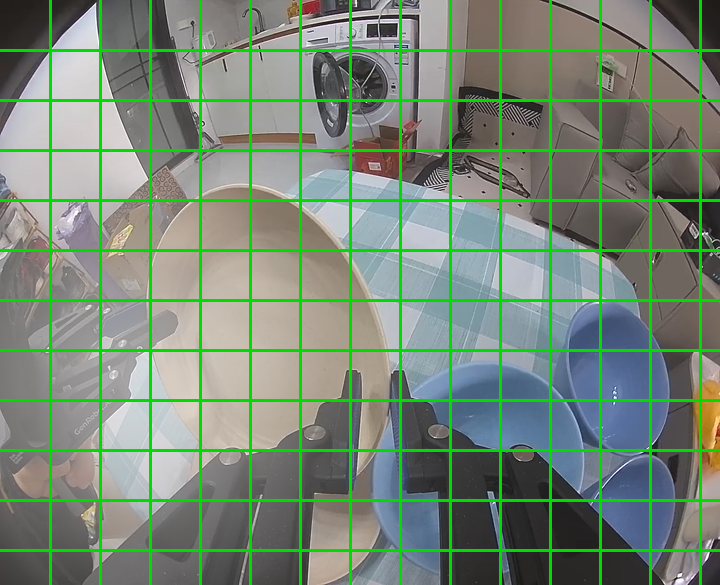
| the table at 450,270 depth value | 14.2 in |
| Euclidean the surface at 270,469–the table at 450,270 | 13.5 in |
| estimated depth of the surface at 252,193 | 4.9 in |
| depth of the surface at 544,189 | 35.7 in |
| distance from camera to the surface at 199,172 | 62.8 in |
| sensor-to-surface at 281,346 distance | 6.1 in |
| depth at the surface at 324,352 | 5.7 in |
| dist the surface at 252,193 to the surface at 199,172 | 85.8 in |
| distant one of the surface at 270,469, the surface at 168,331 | the surface at 168,331 |
